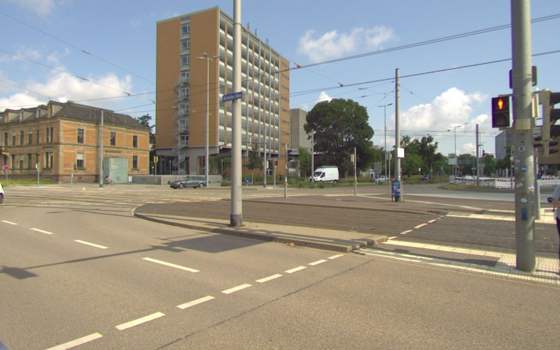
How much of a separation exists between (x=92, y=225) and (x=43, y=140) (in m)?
58.0

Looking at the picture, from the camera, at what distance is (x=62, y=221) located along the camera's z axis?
37.2ft

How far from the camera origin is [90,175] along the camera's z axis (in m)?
59.2

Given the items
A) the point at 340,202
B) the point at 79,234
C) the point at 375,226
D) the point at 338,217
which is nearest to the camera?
the point at 79,234

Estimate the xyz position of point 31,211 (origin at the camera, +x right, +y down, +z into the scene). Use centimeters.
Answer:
(-1075, 152, 1456)

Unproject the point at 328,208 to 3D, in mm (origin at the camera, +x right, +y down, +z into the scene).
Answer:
(2360, 1557, 17296)

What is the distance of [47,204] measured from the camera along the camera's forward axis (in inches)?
705

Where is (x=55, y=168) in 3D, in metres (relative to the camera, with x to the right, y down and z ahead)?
(-36.84, -1.04, 55.14)

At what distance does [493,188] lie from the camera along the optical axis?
37.7 meters

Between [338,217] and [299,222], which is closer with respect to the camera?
[299,222]

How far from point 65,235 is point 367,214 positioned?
438 inches

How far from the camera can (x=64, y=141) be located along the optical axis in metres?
54.6

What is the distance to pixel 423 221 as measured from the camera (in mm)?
12985

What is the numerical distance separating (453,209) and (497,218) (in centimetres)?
211

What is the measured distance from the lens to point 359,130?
7865 cm

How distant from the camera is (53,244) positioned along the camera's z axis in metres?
7.50

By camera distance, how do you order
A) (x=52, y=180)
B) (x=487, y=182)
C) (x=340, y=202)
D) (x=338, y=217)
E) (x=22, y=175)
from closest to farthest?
(x=338, y=217) < (x=340, y=202) < (x=487, y=182) < (x=52, y=180) < (x=22, y=175)

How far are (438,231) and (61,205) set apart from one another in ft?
58.4

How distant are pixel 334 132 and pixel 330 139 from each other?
5.92 ft

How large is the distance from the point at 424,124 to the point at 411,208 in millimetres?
6130

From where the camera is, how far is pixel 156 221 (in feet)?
38.2

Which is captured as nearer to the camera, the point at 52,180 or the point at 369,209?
the point at 369,209

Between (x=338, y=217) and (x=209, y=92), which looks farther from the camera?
(x=209, y=92)
